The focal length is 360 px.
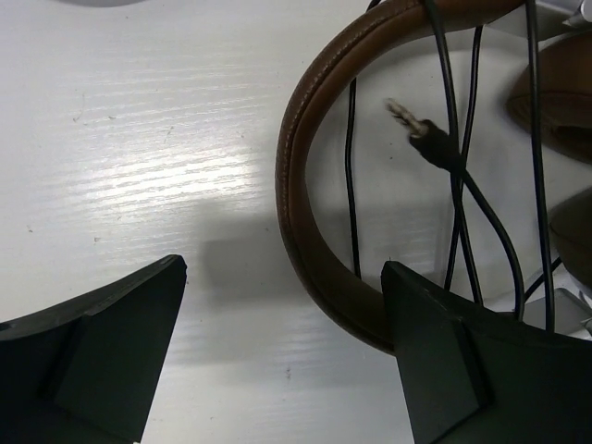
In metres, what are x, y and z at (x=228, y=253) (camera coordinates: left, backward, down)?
(0.031, -0.168, 0.013)

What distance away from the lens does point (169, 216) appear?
0.540 feet

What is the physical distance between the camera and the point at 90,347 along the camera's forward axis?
84mm

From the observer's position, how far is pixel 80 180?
0.528 ft

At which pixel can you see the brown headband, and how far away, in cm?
(296, 184), 13.2 cm

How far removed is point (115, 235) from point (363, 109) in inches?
4.96

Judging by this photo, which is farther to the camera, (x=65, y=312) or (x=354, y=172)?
(x=354, y=172)

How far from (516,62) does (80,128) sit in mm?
195

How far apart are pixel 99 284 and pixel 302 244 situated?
0.333 feet

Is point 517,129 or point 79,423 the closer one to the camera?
point 79,423

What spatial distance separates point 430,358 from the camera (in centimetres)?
9.7

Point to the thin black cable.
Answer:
(462,176)

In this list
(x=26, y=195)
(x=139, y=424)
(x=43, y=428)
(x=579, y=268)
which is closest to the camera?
(x=43, y=428)

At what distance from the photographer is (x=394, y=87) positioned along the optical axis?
0.526 ft

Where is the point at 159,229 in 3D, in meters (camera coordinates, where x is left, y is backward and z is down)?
(0.062, -0.165, 0.002)

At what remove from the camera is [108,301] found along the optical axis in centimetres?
9.6

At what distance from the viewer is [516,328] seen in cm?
7.7

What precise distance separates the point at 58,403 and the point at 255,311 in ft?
0.34

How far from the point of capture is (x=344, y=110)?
6.33 inches
